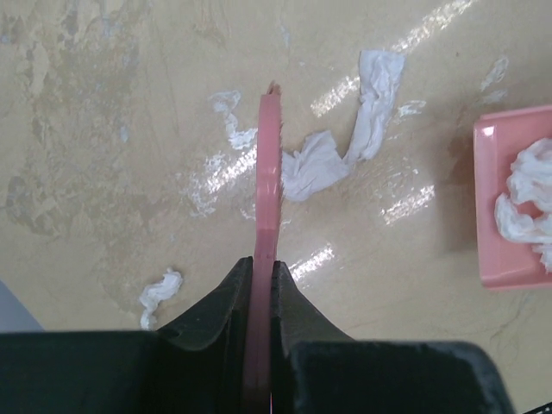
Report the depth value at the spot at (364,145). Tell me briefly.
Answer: The z-distance from the camera to the spot at (364,145) is 302mm.
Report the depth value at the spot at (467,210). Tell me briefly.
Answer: The z-distance from the camera to the spot at (467,210) is 323mm.
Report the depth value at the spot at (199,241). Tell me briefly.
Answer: The z-distance from the camera to the spot at (199,241) is 362mm.
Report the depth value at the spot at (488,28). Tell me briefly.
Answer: The z-distance from the camera to the spot at (488,28) is 285mm.
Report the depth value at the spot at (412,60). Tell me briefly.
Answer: The z-distance from the camera to the spot at (412,60) is 298mm.
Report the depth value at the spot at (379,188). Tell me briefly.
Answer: The z-distance from the camera to the spot at (379,188) is 328mm.
